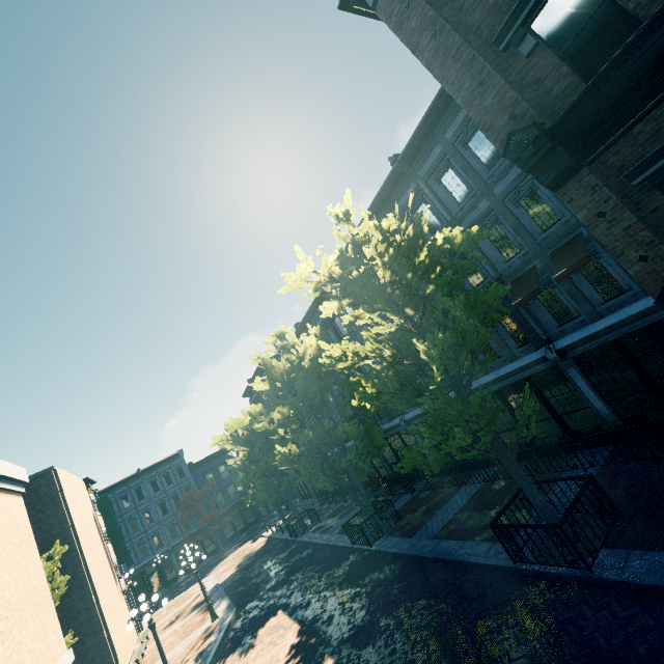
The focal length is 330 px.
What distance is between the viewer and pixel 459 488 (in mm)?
15430

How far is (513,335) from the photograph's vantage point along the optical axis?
1352 centimetres

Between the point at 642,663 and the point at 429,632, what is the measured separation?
4.59 metres

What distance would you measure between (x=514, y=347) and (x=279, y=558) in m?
20.4

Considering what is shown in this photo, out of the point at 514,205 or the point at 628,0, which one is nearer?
the point at 628,0

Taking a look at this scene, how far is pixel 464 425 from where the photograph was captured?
28.4 feet

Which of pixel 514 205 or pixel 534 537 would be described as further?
pixel 514 205

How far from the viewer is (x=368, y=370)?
22031 mm

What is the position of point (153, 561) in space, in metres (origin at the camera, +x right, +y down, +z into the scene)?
(-20.97, 26.93, 38.91)

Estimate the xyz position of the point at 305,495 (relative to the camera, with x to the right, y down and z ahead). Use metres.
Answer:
(-3.07, 18.93, 38.47)

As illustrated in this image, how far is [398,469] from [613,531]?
1614 centimetres

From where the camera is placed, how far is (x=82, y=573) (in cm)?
1795

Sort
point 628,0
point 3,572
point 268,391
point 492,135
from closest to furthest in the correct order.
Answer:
1. point 628,0
2. point 492,135
3. point 3,572
4. point 268,391

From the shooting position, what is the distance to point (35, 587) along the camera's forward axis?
37.7ft

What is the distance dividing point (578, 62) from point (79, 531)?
28778mm

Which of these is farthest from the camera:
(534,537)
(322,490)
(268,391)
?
(322,490)

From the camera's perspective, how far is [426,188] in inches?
560

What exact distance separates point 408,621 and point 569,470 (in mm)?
7039

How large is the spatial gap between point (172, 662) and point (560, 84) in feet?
84.2

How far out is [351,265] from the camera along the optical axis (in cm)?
851

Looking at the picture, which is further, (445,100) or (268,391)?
(268,391)

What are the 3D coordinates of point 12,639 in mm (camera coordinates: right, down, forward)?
(-8769, 8455, 9125)

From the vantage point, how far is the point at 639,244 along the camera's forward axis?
254 inches
